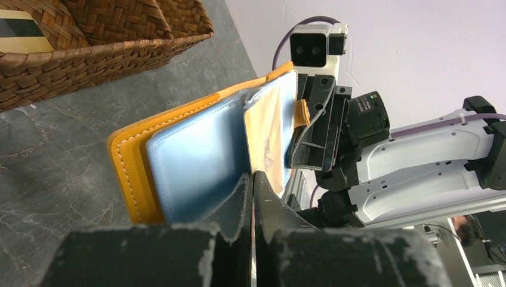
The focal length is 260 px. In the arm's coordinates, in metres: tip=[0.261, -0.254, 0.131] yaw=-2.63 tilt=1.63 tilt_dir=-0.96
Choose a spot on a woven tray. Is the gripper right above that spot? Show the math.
Woven tray: at (95, 27)
Going straight down, the gripper lands at: (109, 229)
Error right in the image ≈ -0.100 m
Error up in the image ≈ 0.139 m
Image right, in the arm's axes = (cos(yaw), sin(yaw)) = (cos(-2.63), sin(-2.63)) = (-0.872, -0.490)
Image up, in the arm's axes = (-sin(yaw), cos(yaw)) = (0.490, -0.872)
Move = error right × image right + error up × image up = -0.100 × (-0.872, -0.490) + 0.139 × (0.490, -0.872) = (0.155, -0.072) m
Goal = tip + move = (0.261, -0.254) + (0.155, -0.072) = (0.416, -0.326) m
Length of the move = √(0.155² + (-0.072)²) = 0.171 m
Lined up (within 0.02 m)? 0.171 ≥ 0.02, so no
